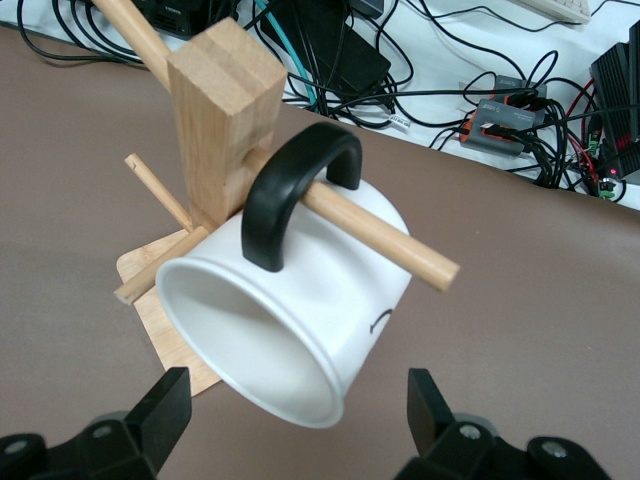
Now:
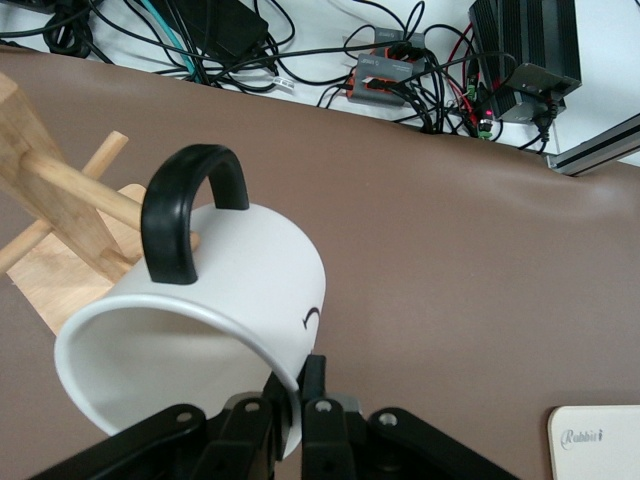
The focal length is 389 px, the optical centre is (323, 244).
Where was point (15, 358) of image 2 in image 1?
[113, 364]
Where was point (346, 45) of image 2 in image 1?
[467, 89]
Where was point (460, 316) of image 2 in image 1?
[574, 394]
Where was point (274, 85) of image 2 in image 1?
[389, 122]
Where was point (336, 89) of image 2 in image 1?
[451, 132]
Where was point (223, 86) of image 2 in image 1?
[340, 119]
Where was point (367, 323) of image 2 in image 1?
[468, 385]
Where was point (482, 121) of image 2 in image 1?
[604, 180]
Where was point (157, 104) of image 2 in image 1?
[277, 129]
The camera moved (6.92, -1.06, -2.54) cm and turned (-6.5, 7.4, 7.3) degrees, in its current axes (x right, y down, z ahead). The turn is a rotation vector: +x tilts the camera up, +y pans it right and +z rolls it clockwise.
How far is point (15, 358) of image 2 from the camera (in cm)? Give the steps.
Match in image 1: (113, 364)
Lens distortion: small
Without the rotation = (113, 364) rotated by (6.5, -7.4, -7.3) degrees = (67, 354)
Disparity in x = 67 - 15 = 52 px
Pixels from centre = 67 - 323 = -256 px
Depth = (focal length * move right - pixels from centre * move ahead) / disparity = (389 * 6.92 - (-256) * (-2.54)) / 52 = (2691.88 - 650.24) / 52 = 2041.64 / 52 = 39.3 cm
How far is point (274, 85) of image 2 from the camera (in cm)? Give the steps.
Match in image 1: (389, 122)
Lens distortion: small
Without the rotation = (389, 122) rotated by (6.5, -7.4, -7.3) degrees = (321, 69)
Disparity in x = 321 - 274 = 47 px
Pixels from centre = 321 - 323 = -2 px
Depth = (focal length * move right - pixels from centre * move ahead) / disparity = (389 * 6.92 - (-2) * (-2.54)) / 47 = (2691.88 - 5.08) / 47 = 2686.8 / 47 = 57.2 cm
